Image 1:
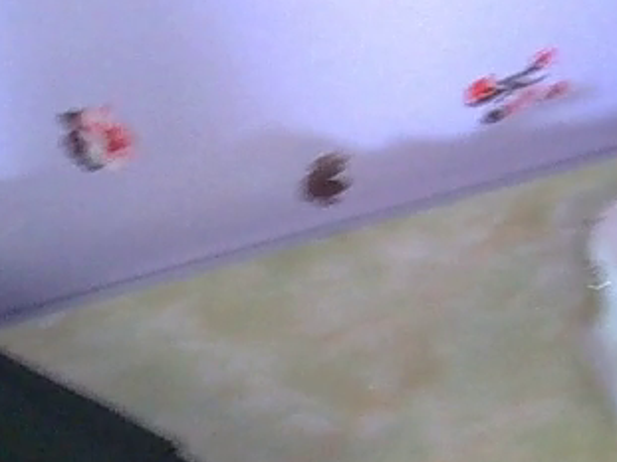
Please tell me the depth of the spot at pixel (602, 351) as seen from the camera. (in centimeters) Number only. 37.7
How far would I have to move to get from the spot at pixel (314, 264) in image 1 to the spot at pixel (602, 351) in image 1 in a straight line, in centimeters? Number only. 19.7
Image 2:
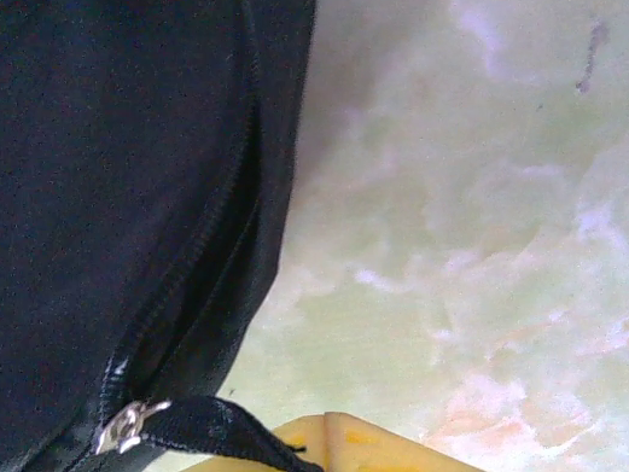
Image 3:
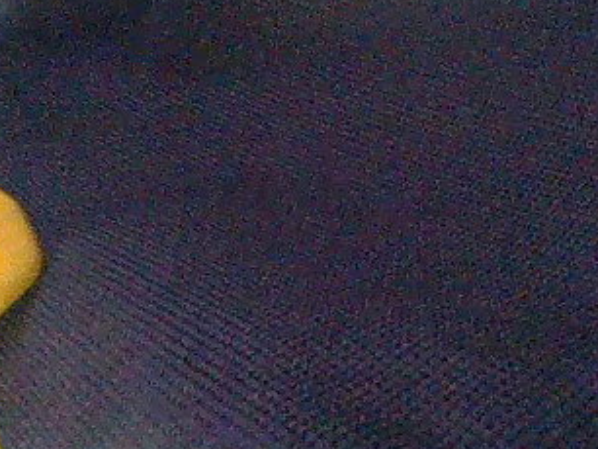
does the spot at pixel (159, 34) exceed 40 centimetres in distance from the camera no
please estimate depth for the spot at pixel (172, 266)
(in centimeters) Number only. 12.1
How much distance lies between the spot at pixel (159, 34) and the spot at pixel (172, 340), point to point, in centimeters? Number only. 8.8
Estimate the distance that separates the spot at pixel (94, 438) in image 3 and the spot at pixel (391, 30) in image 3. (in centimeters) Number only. 9.9
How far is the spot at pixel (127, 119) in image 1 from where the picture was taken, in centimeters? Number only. 47.1
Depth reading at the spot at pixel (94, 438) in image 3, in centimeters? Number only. 10.7
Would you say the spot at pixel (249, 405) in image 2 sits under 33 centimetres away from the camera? yes
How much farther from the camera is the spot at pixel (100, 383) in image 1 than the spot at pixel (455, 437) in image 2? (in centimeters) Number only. 29.8
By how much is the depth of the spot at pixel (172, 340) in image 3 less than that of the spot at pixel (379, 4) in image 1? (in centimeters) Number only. 34.5
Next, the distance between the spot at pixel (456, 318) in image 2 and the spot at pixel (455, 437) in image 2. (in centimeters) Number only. 4.4
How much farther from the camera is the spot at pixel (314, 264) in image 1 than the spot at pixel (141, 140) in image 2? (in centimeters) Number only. 33.6
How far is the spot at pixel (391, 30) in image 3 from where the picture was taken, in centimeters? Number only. 15.8
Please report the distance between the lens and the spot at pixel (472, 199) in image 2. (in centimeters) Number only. 17.0
